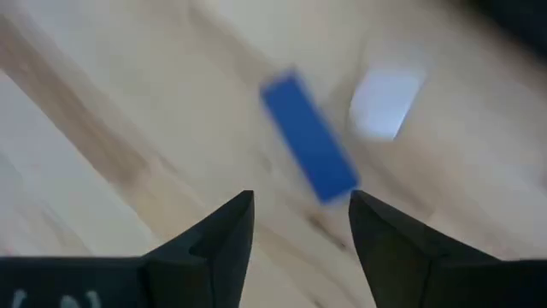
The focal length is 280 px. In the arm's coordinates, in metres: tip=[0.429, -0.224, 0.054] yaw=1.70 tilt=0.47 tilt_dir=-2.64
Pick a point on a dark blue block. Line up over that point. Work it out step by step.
Dark blue block: at (308, 160)
Spot straight below the gripper: (311, 194)
Gap right in the image ≈ -0.002 m
Gap up in the image ≈ 0.019 m
Image right, in the arm's axes = (cos(yaw), sin(yaw)) = (cos(1.70), sin(1.70)) = (-0.129, 0.992)
Image up, in the arm's axes = (-sin(yaw), cos(yaw)) = (-0.992, -0.129)
Move = gap right × image right + gap up × image up = -0.002 × (-0.129, 0.992) + 0.019 × (-0.992, -0.129) = (-0.019, -0.004) m
Target = tip + move = (0.429, -0.224) + (-0.019, -0.004) = (0.410, -0.228) m
Distance to move = √((-0.019)² + (-0.004)²) = 0.019 m
Lined up to begin with (within 0.02 m)? 0.019 < 0.02, so yes
